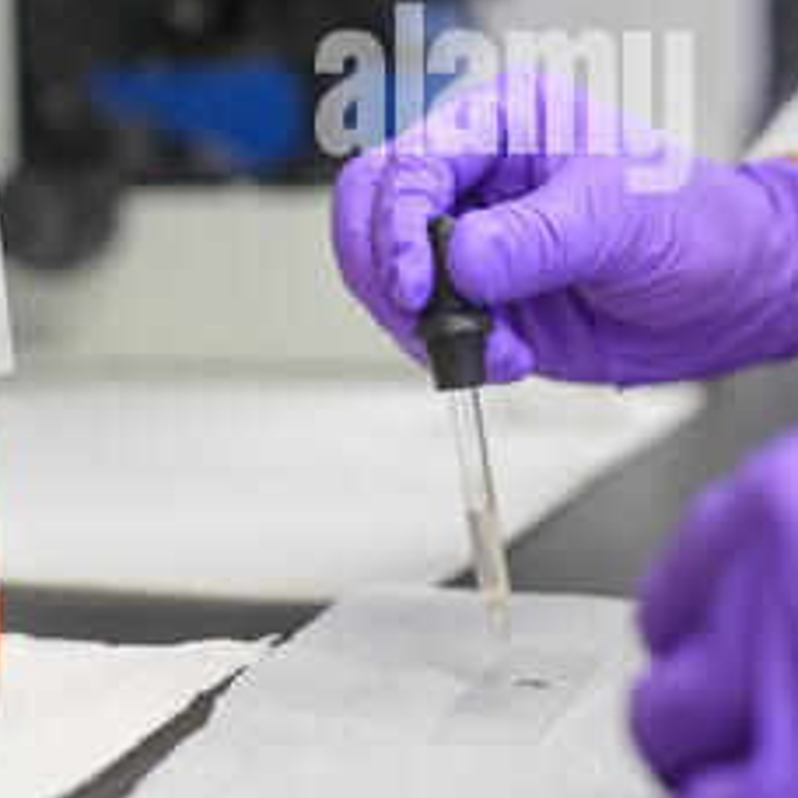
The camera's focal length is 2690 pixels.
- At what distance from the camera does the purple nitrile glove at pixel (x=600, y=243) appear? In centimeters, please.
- 78.6 centimeters.
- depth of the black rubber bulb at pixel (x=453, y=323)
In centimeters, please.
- 70.0 centimeters.
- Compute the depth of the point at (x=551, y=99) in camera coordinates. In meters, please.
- 0.807 meters.
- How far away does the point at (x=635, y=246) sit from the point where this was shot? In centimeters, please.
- 81.1 centimeters.
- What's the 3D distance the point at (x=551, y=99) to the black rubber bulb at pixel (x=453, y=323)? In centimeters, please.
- 12.6 centimeters.
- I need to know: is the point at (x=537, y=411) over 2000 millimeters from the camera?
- No.
